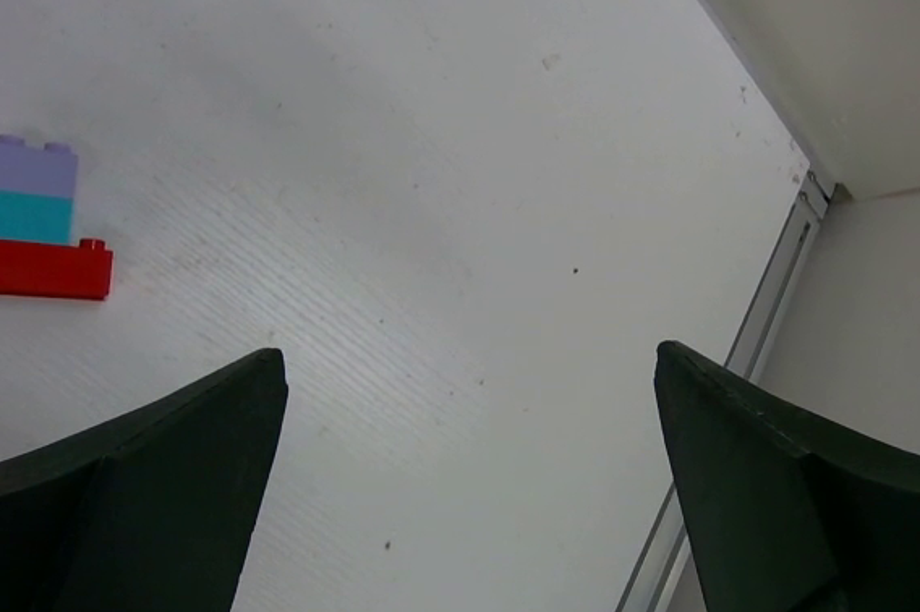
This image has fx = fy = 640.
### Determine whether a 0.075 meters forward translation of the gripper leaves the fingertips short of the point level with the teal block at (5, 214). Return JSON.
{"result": true}

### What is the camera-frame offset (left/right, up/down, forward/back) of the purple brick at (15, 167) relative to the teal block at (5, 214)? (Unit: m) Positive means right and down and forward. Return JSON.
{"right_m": 0.001, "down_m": -0.019, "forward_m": 0.003}

